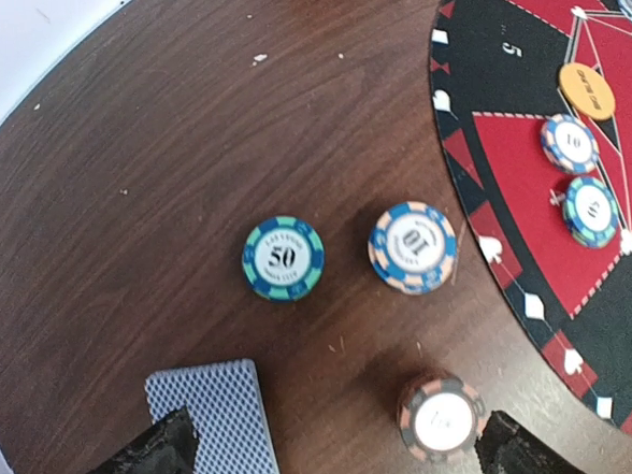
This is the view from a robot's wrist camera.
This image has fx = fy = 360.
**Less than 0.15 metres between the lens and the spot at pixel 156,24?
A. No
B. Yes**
A.

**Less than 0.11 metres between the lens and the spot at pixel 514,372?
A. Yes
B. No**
B.

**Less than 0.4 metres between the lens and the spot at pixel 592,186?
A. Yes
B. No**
A.

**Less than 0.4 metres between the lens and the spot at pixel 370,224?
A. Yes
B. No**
A.

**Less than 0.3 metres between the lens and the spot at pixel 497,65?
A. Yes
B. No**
A.

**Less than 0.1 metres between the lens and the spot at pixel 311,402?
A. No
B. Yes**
A.

